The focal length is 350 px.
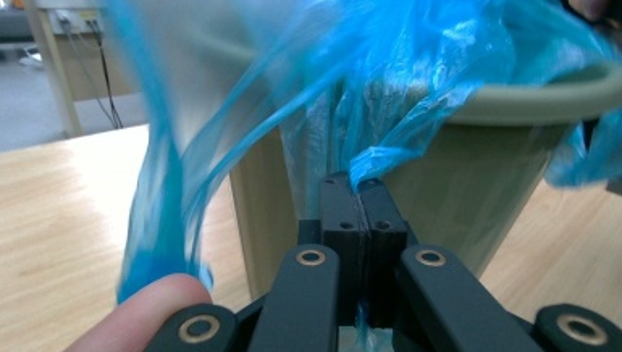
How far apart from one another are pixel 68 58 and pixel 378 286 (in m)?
1.693

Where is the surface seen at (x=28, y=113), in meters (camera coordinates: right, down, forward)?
(-1.691, -0.372, 2.123)

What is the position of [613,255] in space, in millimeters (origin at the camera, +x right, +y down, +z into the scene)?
(308, 82, 347)

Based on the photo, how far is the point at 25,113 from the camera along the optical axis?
2118 mm

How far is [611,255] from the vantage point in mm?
347

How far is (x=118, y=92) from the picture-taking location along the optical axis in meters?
1.546

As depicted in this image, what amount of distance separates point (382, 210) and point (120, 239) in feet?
1.022

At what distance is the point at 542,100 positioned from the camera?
0.123m

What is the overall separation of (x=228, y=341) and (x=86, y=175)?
1.437ft

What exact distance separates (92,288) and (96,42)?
145.5 cm

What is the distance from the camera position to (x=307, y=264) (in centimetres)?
6.8

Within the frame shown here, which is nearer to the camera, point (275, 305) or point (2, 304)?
point (275, 305)

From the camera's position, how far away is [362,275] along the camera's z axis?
3.26 inches

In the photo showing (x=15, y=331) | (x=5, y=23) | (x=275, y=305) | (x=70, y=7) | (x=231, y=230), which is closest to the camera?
(x=275, y=305)

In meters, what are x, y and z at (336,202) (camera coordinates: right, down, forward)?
(0.007, 0.007, 0.091)

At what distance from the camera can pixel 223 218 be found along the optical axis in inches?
14.18

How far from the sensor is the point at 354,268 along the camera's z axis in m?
0.081

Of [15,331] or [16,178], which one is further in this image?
[16,178]

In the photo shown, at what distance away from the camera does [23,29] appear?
2.942m

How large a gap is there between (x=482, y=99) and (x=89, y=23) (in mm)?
1642

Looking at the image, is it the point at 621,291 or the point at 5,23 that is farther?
the point at 5,23

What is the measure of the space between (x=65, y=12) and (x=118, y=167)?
1.248 m

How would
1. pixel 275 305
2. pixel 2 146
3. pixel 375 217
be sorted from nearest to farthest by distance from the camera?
pixel 275 305, pixel 375 217, pixel 2 146
